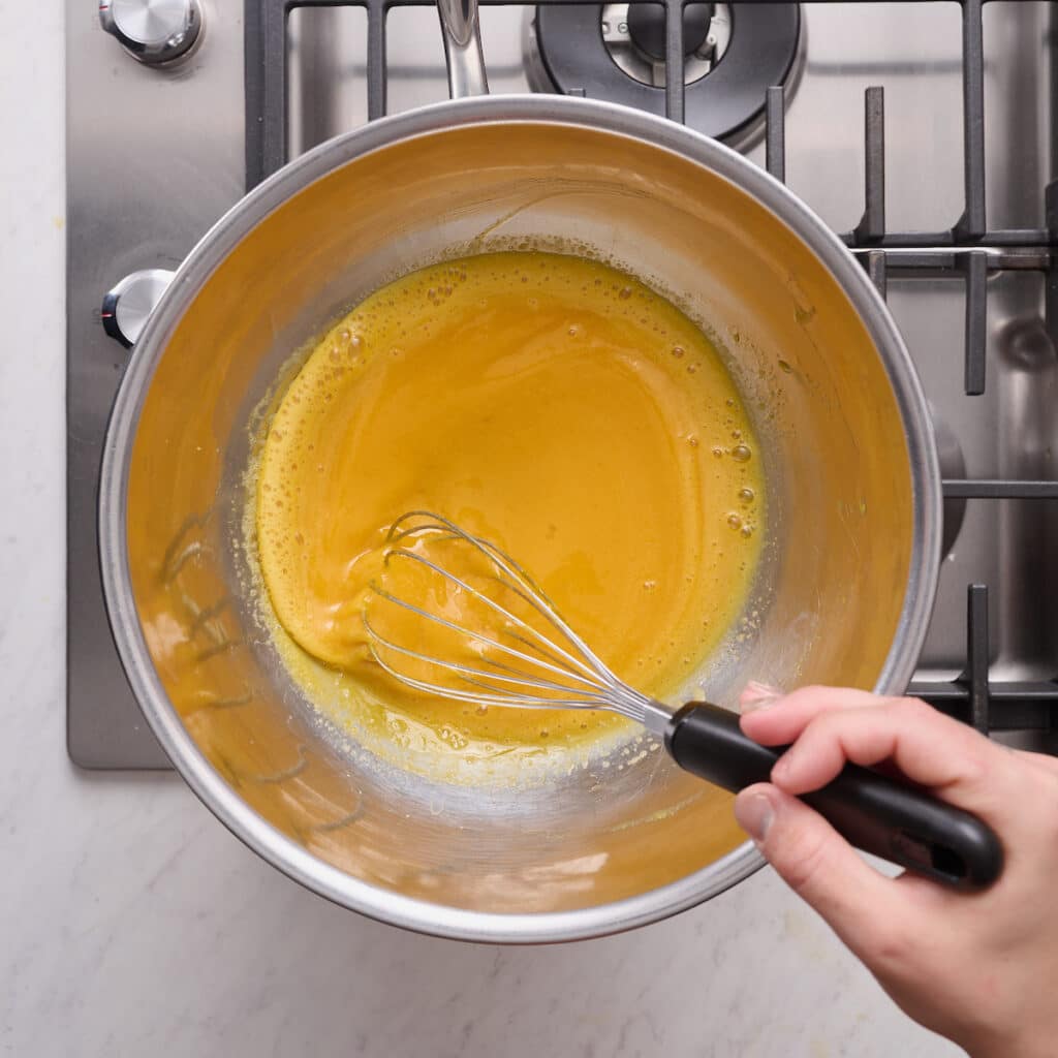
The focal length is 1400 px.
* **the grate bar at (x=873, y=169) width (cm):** 0.7
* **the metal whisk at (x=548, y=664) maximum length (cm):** 26.9
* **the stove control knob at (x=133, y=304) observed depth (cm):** 53.6
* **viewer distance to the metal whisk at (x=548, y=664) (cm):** 54.1
